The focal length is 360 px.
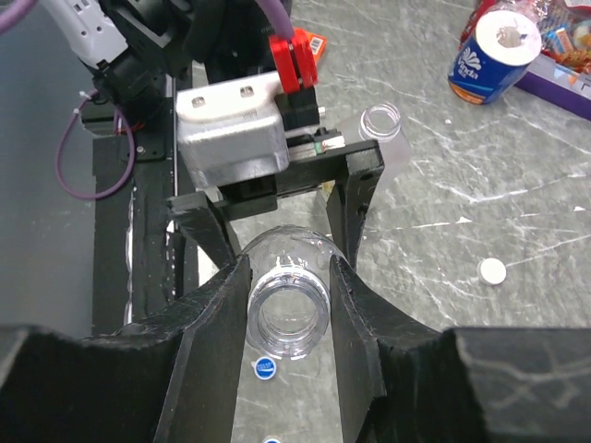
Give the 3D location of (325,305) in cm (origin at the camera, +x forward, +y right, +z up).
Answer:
(15.7, 1.0, -3.7)

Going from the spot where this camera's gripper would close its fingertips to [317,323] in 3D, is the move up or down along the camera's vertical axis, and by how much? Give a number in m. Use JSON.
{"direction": "down", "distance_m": 0.027}

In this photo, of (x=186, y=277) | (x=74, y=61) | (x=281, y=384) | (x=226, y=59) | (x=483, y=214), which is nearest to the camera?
(x=226, y=59)

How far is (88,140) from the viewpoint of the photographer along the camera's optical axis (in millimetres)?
586

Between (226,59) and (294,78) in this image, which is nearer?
(294,78)

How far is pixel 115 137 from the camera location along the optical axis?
1.919 feet

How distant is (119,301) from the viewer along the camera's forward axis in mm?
517

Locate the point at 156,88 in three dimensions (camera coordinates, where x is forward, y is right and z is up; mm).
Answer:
(561, -227, 204)

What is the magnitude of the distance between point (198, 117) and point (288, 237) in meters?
0.071

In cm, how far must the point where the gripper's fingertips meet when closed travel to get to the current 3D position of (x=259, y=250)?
2.8

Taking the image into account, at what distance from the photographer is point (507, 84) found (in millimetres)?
587

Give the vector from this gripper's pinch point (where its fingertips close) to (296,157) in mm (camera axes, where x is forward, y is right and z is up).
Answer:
(46, 2, 52)

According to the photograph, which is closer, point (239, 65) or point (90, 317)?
point (239, 65)

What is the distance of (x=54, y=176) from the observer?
0.568 metres

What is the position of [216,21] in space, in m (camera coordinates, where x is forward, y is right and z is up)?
(0.198, -0.047, 0.109)

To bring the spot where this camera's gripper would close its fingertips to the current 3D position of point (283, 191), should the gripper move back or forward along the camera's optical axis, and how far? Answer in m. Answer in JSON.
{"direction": "forward", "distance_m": 0.079}

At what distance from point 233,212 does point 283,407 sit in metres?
0.376

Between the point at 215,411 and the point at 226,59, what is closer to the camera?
the point at 215,411

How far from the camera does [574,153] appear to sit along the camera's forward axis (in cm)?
61.4

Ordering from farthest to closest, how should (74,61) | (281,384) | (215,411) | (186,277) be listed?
1. (74,61)
2. (186,277)
3. (281,384)
4. (215,411)

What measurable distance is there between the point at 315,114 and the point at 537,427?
0.137 metres

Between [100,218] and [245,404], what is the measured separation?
13.69 inches

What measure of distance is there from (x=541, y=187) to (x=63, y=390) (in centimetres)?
70.1

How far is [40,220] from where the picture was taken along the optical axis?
1.796 ft

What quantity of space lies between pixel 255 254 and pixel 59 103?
618 mm

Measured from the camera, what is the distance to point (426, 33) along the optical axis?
676mm

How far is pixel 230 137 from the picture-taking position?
13.9 centimetres
